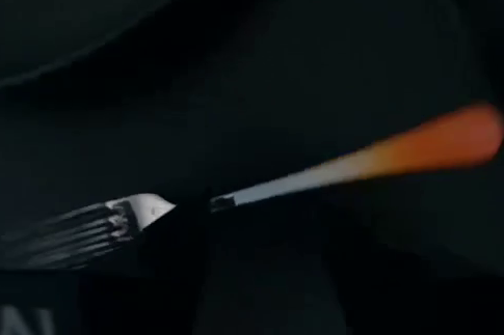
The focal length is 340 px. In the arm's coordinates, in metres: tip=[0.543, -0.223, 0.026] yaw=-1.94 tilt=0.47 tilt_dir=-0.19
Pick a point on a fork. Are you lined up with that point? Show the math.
Fork: pixel (321, 179)
Going straight down, the gripper lands at: (272, 208)
Offset right in the image ~ 0.018 m
Offset up in the image ~ 0.010 m
Image right, in the arm's axes = (cos(yaw), sin(yaw)) = (cos(-1.94), sin(-1.94)) = (-0.361, -0.933)
Image up, in the arm's axes = (-sin(yaw), cos(yaw)) = (0.933, -0.361)
Move = offset right * image right + offset up * image up = 0.018 * (-0.361, -0.933) + 0.010 * (0.933, -0.361) = (0.003, -0.020) m
Goal = tip + move = (0.543, -0.223) + (0.003, -0.020) = (0.546, -0.243) m
Length of the move = sqrt(0.003**2 + (-0.020)**2) = 0.02022 m
Lined up (within 0.02 m)? 0.02022 >= 0.02, so no
